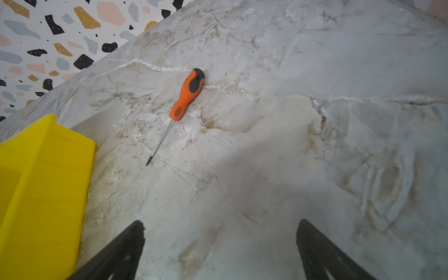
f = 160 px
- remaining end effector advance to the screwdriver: 182 mm
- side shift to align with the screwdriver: Left 46 mm
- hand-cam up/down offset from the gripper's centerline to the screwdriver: Up 49 mm
